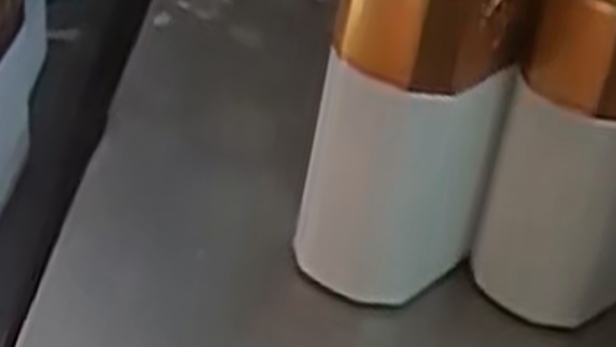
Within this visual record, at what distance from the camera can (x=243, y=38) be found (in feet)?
1.991

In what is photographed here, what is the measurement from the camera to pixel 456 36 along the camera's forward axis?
401mm

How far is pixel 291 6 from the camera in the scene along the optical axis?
2.075ft

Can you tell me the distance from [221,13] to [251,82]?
4.3 cm

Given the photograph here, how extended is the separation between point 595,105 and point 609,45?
2.8 cm

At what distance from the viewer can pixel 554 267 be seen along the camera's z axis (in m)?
0.548

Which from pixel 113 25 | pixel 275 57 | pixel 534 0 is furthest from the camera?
pixel 113 25

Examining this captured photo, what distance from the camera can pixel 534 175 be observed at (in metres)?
0.482

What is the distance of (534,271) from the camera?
0.557 meters

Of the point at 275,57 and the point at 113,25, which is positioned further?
the point at 113,25

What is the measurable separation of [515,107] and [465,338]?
85 mm

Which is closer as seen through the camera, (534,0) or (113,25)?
(534,0)

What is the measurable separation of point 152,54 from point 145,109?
0.026 metres

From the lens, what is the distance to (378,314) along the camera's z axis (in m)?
0.467

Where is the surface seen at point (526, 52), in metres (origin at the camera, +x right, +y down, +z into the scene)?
(0.069, -0.038, 0.417)

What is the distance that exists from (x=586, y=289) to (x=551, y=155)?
112mm

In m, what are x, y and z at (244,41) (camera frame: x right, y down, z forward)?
(-0.029, -0.060, 0.605)

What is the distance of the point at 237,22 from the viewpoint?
0.614 m

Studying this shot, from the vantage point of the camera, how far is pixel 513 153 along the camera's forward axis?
1.554 ft

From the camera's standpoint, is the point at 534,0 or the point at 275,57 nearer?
the point at 534,0

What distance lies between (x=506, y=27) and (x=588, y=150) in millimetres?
62

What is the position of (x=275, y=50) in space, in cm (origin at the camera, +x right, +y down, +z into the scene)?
(-1.5, -5.6, 60.1)

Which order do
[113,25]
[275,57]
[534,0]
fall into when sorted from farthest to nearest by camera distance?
[113,25] → [275,57] → [534,0]
